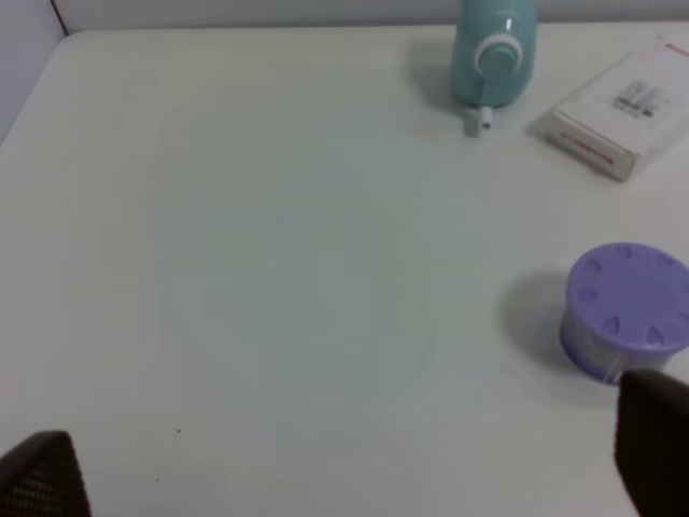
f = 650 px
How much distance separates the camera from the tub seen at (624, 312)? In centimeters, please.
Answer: 34.4 cm
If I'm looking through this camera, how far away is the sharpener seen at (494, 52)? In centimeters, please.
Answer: 49.7 cm
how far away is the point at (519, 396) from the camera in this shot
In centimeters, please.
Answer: 37.6 cm
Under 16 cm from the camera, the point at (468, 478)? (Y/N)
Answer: N
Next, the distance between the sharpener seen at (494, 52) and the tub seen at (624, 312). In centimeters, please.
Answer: 24.3 cm
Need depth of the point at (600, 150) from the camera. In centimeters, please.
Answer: 49.3 cm
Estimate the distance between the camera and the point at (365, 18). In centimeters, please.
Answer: 63.8 cm
